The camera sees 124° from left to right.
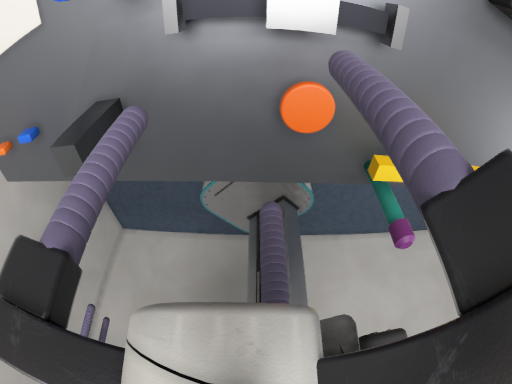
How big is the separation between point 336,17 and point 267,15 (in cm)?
6.8

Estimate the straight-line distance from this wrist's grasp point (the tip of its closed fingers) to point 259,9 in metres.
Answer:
0.180

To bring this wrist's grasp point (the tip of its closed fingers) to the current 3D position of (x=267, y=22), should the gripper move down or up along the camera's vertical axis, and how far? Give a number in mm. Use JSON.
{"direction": "up", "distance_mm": 129}

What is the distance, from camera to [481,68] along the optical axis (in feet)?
0.772

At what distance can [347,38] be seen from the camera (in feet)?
0.822

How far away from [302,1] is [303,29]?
30mm

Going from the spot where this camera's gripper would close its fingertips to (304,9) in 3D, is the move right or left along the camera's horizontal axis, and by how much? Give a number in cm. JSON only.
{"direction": "right", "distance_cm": 5.1}

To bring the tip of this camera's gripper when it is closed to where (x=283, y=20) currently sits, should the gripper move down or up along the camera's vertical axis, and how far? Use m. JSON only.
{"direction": "up", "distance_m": 0.131}

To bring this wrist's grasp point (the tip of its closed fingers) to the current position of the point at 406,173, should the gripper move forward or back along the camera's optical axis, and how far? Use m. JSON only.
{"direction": "back", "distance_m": 0.089}

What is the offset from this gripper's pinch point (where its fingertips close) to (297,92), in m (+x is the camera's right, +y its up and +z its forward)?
(0.058, 0.092, 0.143)

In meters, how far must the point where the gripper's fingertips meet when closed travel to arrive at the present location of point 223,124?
0.231

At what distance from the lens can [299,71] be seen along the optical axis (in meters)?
0.290

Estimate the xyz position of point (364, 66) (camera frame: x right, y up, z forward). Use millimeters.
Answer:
(41, 47, 74)

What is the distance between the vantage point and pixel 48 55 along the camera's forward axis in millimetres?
233

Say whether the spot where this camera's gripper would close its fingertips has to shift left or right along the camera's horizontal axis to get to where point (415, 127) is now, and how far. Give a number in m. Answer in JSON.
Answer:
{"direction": "right", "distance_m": 0.043}

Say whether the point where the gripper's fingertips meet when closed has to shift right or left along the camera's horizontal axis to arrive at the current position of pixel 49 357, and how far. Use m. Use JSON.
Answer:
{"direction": "left", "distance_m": 0.046}

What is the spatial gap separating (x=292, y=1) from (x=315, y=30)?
0.038 m

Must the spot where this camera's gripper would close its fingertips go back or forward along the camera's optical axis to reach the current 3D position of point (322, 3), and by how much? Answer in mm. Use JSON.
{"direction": "forward", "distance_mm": 33}

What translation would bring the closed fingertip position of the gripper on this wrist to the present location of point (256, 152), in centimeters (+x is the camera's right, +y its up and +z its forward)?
(0.6, 3.1, 25.4)

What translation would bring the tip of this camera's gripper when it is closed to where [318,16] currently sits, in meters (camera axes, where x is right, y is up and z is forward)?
(0.066, 0.136, 0.043)
